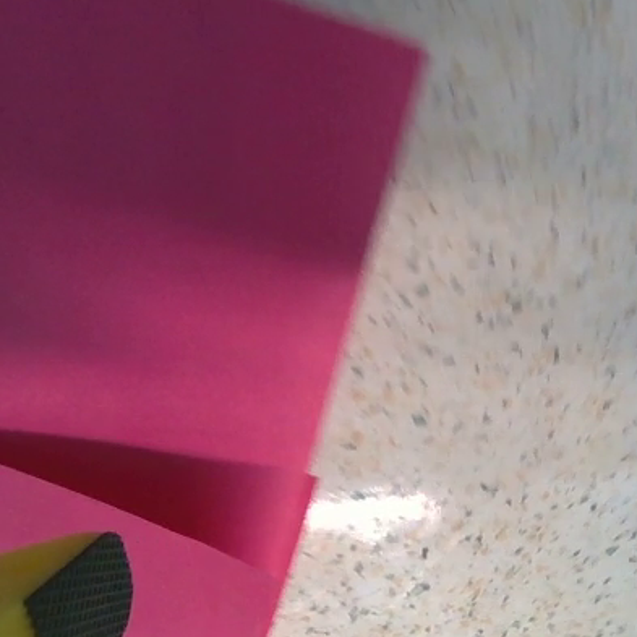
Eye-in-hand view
To aim the arm at the pink sheet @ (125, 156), jog it 52 millimetres left and 48 millimetres up.
Along where the gripper points, the separation between its tips and the pink sheet is 59 millimetres.
